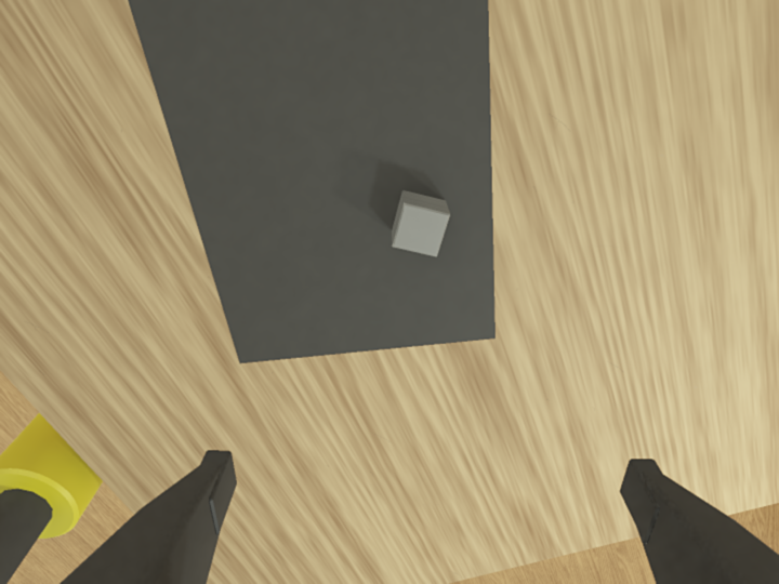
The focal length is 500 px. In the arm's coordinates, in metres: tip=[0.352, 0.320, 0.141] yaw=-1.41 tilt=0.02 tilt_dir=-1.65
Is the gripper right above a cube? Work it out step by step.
Cube: pixel (420, 223)
Spot straight below the gripper: (404, 216)
Gap right in the image ≈ 0.011 m
Gap up in the image ≈ -0.004 m
Image right, in the arm's axes = (cos(yaw), sin(yaw)) = (cos(-1.41), sin(-1.41)) = (0.160, -0.987)
Image up, in the arm's axes = (-sin(yaw), cos(yaw)) = (0.987, 0.160)
Move = gap right × image right + gap up × image up = 0.011 × (0.160, -0.987) + (-0.004) × (0.987, 0.160) = (-0.002, -0.011) m
Target = tip + move = (0.352, 0.320) + (-0.002, -0.011) = (0.350, 0.309) m
Length of the move = √((-0.002)² + (-0.011)²) = 0.011 m
Lined up (within 0.02 m)? 0.011 < 0.02, so yes
